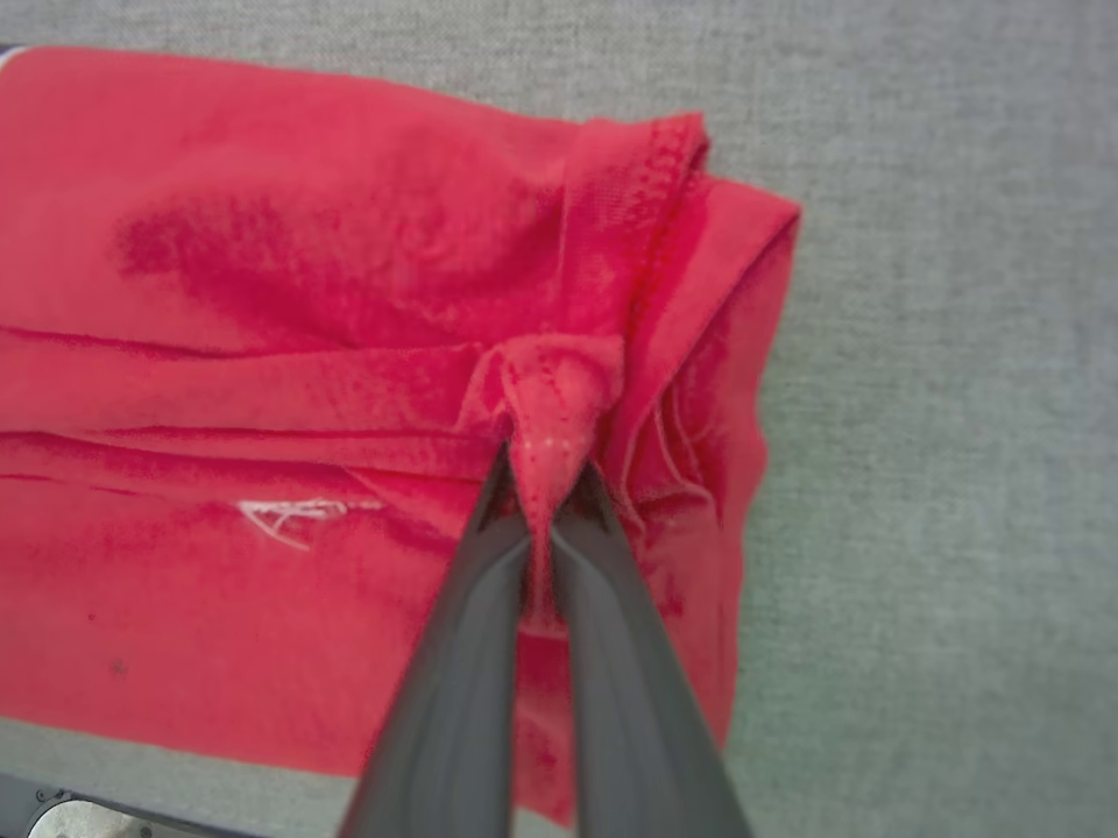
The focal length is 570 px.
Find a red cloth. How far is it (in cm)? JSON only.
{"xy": [191, 286], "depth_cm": 9.5}
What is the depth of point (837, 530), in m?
0.101
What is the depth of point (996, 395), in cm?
9.8
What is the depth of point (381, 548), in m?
0.104
